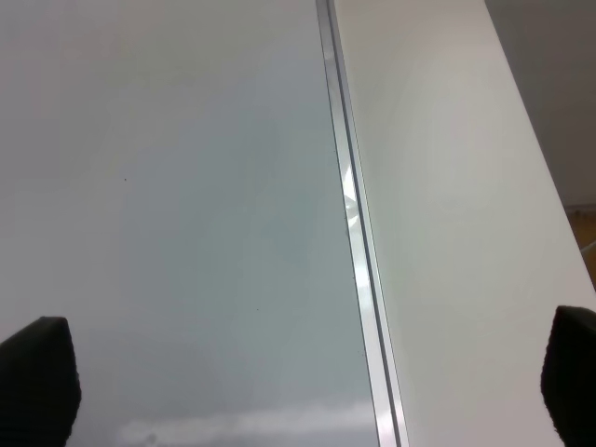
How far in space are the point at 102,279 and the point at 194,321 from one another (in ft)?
0.265

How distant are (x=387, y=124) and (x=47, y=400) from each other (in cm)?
45.9

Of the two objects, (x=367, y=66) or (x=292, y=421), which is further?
(x=367, y=66)

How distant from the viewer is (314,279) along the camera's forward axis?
1.409 ft

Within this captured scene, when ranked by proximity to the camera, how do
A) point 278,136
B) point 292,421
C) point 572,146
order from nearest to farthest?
point 292,421, point 278,136, point 572,146

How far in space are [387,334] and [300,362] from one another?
0.066 metres

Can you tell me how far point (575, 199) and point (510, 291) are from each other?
0.865m

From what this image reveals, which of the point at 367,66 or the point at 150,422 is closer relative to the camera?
the point at 150,422

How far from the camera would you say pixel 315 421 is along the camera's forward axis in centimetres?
36.9

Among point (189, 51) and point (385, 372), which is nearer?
point (385, 372)

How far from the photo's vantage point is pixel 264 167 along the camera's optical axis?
491 millimetres

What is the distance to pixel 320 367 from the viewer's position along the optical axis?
0.390 m

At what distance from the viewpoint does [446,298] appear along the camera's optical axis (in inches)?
16.53

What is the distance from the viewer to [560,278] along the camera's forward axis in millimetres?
428

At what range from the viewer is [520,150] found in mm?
503

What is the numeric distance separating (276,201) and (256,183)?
25 mm

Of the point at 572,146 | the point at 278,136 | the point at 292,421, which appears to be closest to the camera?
the point at 292,421

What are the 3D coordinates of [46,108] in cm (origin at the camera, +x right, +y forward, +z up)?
(-23.3, 52.7, 11.0)

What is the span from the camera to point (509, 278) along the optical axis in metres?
0.429

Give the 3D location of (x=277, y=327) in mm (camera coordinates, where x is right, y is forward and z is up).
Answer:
(-13, 407, -73)

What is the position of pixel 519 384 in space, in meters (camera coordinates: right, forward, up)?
(0.046, 0.118, -0.033)

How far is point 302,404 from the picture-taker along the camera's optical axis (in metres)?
0.375

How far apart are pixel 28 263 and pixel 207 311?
0.484ft
